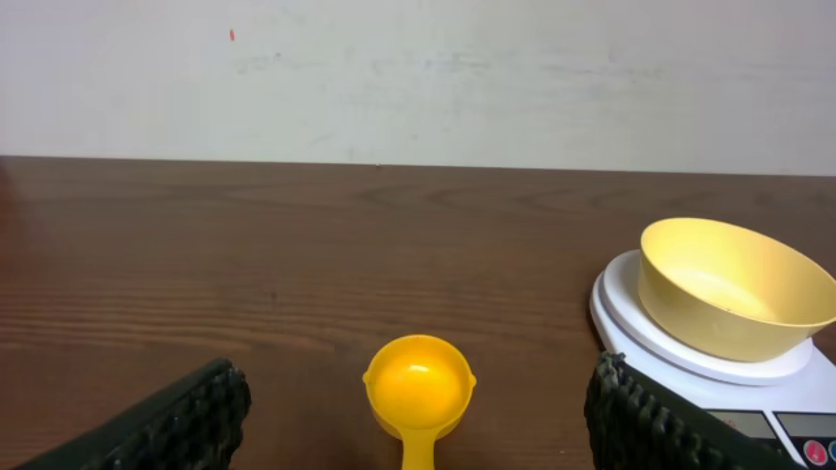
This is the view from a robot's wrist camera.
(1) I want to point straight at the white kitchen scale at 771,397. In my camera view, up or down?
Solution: down
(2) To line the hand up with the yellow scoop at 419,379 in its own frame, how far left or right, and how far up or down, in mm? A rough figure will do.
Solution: left by 1 / down by 137
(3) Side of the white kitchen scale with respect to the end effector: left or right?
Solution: right
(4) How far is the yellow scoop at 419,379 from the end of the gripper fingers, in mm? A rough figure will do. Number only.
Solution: 195
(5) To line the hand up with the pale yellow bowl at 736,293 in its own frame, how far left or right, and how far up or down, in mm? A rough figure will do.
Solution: right by 242 / down by 109
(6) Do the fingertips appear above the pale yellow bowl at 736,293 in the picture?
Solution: no
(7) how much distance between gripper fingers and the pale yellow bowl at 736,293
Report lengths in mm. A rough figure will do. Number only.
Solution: 332
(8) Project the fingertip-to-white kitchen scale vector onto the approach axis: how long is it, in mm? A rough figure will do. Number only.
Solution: 124
